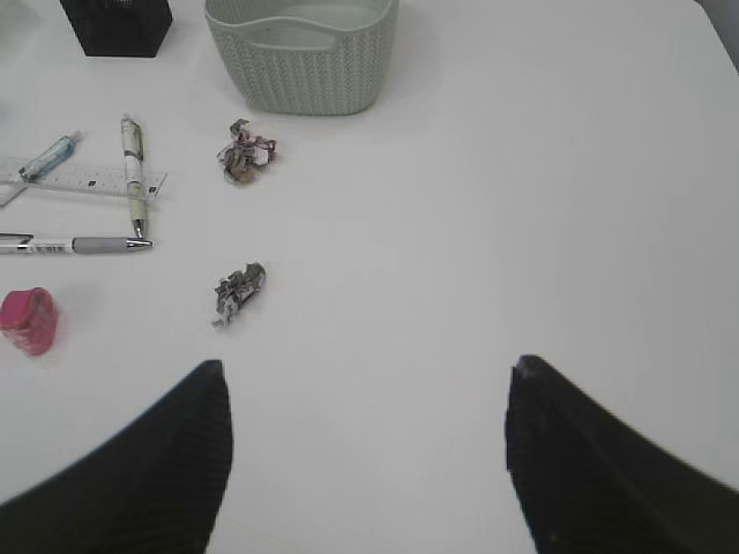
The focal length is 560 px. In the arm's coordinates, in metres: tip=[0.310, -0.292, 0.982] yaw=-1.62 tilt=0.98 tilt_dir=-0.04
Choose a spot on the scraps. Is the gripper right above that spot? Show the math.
Scraps: pixel (237, 287)
Going straight down, the gripper lands at: (364, 518)
Offset right in the image ≈ -0.085 m
Offset up in the image ≈ 0.145 m
Image right, in the arm's axes = (cos(yaw), sin(yaw)) = (cos(-1.62), sin(-1.62)) = (-0.049, -0.999)
Image up, in the arm's axes = (-sin(yaw), cos(yaw)) = (0.999, -0.049)
Move = offset right · image right + offset up · image up = -0.085 · (-0.049, -0.999) + 0.145 · (0.999, -0.049) = (0.149, 0.078) m
Goal = tip + move = (0.310, -0.292) + (0.149, 0.078) = (0.459, -0.214) m
Length of the move = √(0.149² + 0.078²) = 0.168 m
Lined up (within 0.02 m)? 0.168 ≥ 0.02, so no
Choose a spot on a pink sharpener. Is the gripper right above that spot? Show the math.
Pink sharpener: pixel (27, 320)
Going straight down, the gripper lands at: (364, 518)
Offset right in the image ≈ -0.212 m
Offset up in the image ≈ 0.118 m
Image right, in the arm's axes = (cos(yaw), sin(yaw)) = (cos(-1.62), sin(-1.62)) = (-0.049, -0.999)
Image up, in the arm's axes = (-sin(yaw), cos(yaw)) = (0.999, -0.049)
Move = offset right · image right + offset up · image up = -0.212 · (-0.049, -0.999) + 0.118 · (0.999, -0.049) = (0.128, 0.206) m
Goal = tip + move = (0.310, -0.292) + (0.128, 0.206) = (0.438, -0.086) m
Length of the move = √(0.128² + 0.206²) = 0.243 m
Lined up (within 0.02 m)? 0.243 ≥ 0.02, so no
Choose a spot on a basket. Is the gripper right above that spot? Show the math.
Basket: pixel (303, 52)
Going straight down, the gripper lands at: (364, 518)
Offset right in the image ≈ -0.044 m
Offset up in the image ≈ 0.329 m
Image right, in the arm's axes = (cos(yaw), sin(yaw)) = (cos(-1.62), sin(-1.62)) = (-0.049, -0.999)
Image up, in the arm's axes = (-sin(yaw), cos(yaw)) = (0.999, -0.049)
Move = offset right · image right + offset up · image up = -0.044 · (-0.049, -0.999) + 0.329 · (0.999, -0.049) = (0.331, 0.028) m
Goal = tip + move = (0.310, -0.292) + (0.331, 0.028) = (0.641, -0.264) m
Length of the move = √(0.331² + 0.028²) = 0.332 m
Lined up (within 0.02 m)? 0.332 ≥ 0.02, so no
